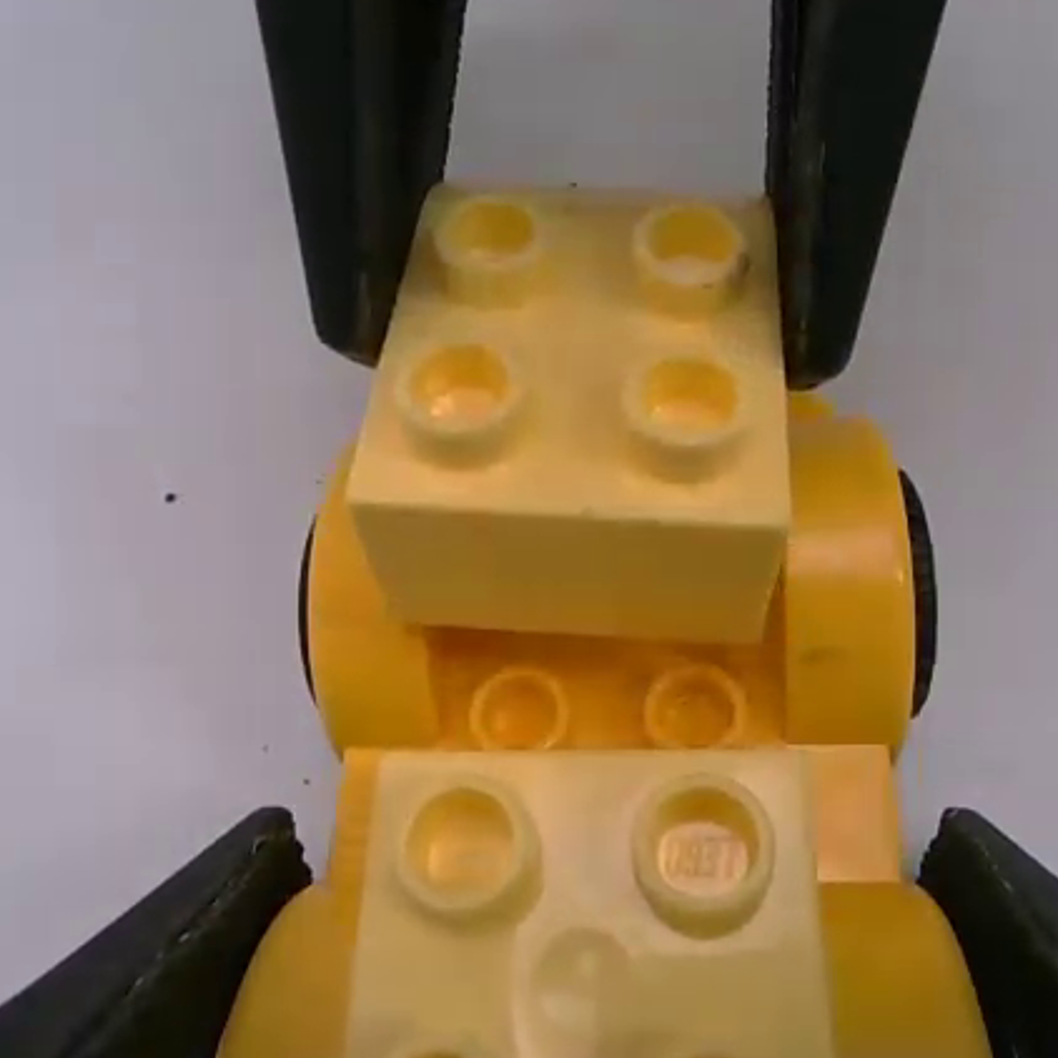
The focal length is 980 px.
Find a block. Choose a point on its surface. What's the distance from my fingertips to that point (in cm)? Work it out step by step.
Where the fingertips would meet: at (603, 868), depth ≈ 9.5 cm
Block: at (572, 452), depth ≈ 7.3 cm
Ahead = object depth − fingertip depth = 7.3 − 9.5 = -2.2 cm
Right of the fingertips ≈ -0.2 cm
Down from the fingertips ≈ -3.9 cm
Distance = √(ahead² + right² + down²) = √((-2.2)² + (-0.2)² + (-3.9)²) = 4.5 cm
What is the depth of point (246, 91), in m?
0.183
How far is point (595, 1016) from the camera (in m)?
0.064
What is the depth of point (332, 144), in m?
0.072
